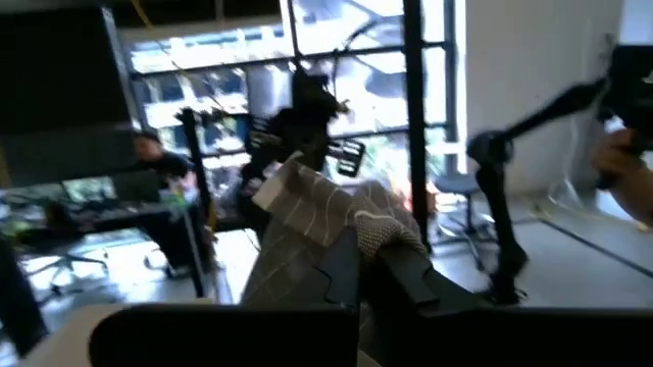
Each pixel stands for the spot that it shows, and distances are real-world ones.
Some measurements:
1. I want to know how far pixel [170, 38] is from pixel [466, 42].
It comes to 2.68 m.
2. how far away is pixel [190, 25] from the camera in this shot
Pixel [190, 25] sits about 3.02 m away.
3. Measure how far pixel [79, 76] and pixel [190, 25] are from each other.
Roughly 1.03 m.
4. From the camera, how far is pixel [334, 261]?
Pixel [334, 261] sits about 0.08 m away.
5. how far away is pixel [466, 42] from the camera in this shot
Roughly 2.85 m.
